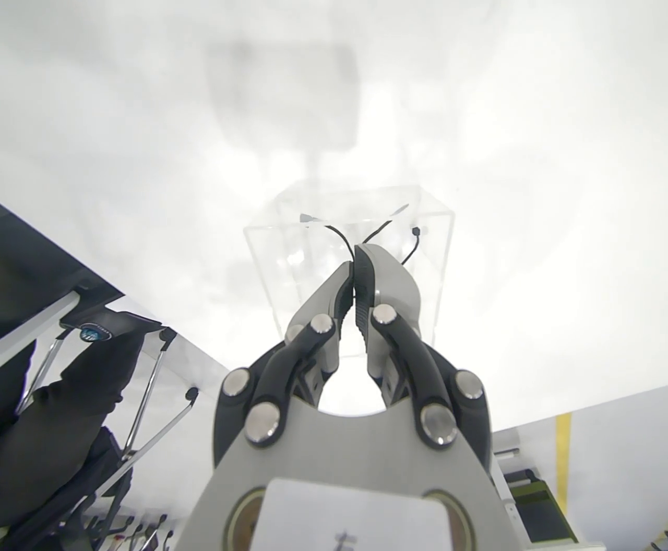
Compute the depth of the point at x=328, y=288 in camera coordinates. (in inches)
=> Its depth is about 4.1 in.
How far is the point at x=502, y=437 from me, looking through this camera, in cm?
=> I'd say 172.5 cm.
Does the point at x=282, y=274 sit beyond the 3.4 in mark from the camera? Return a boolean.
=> true
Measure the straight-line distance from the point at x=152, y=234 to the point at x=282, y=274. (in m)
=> Approximately 0.084 m.
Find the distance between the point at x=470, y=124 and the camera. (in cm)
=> Close to 12.2 cm.
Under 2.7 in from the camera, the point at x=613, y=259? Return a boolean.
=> false
